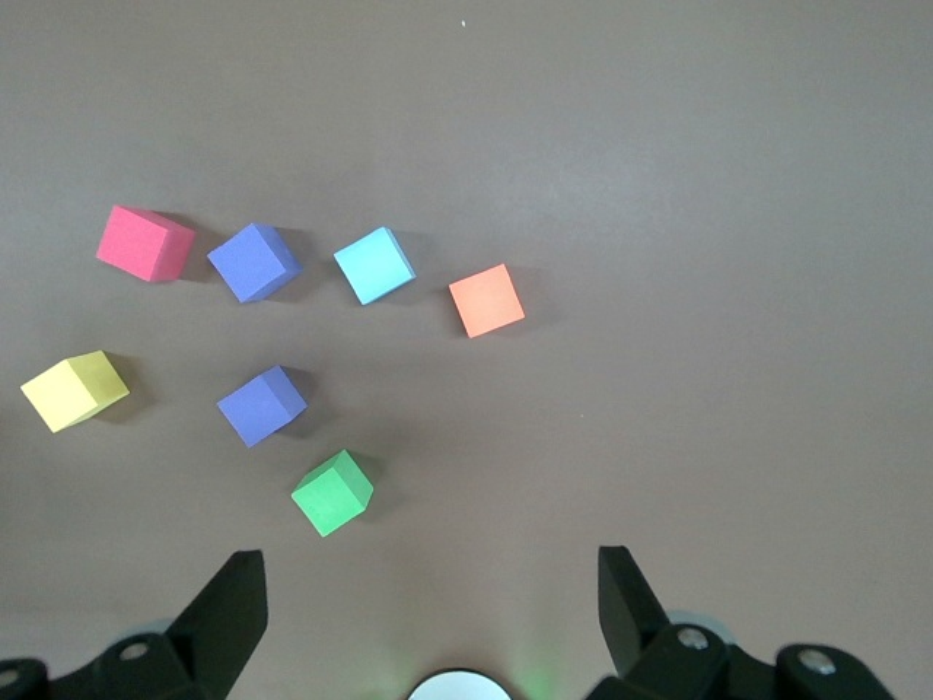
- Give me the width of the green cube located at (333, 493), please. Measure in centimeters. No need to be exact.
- 8 centimeters
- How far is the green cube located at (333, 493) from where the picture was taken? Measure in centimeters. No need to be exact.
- 62 centimeters
